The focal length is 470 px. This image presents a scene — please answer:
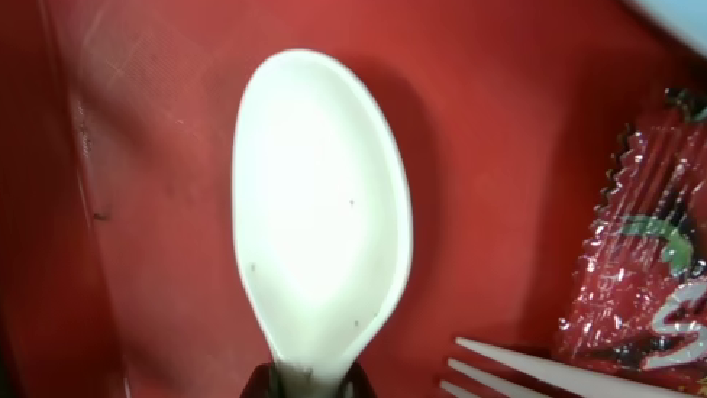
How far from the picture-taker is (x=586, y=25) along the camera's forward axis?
0.258 feet

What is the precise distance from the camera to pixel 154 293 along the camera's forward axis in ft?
0.301

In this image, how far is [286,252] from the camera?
8.4 centimetres

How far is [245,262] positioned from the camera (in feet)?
0.281

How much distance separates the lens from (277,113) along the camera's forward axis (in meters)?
0.080

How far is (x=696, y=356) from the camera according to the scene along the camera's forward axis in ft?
0.263

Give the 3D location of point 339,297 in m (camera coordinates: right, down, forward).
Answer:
(-0.003, 0.018, 0.083)

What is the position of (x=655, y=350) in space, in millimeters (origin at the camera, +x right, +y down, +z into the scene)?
(50, 25, 81)

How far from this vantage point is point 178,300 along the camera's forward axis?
9.2 cm

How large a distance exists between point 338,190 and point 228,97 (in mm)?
26

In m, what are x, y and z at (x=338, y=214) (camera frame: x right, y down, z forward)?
(-0.003, 0.003, 0.082)

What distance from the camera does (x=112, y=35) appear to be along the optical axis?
0.267 feet

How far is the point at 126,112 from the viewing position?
0.084 m

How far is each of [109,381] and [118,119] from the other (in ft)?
0.183

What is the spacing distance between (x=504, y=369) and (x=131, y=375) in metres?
0.078

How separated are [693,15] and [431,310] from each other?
6.0 cm

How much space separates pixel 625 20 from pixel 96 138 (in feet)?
0.304

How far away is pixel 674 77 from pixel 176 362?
0.344ft
